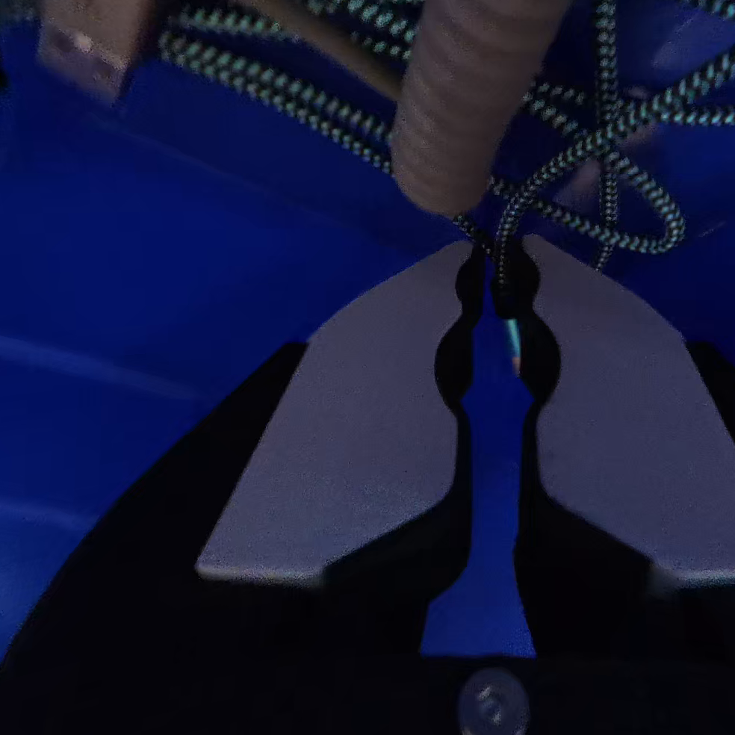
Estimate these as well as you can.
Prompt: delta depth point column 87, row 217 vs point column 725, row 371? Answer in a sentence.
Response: The depth of point column 87, row 217 minus the depth of point column 725, row 371 comes out to 52 mm.

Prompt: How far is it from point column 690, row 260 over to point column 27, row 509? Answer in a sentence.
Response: Measured in 3D, the distance from point column 690, row 260 to point column 27, row 509 is 141 mm.

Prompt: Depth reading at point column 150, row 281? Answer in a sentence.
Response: From where the picture was taken, point column 150, row 281 is about 135 mm away.

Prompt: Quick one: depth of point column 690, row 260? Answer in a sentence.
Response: The z-distance from the camera to point column 690, row 260 is 128 mm.

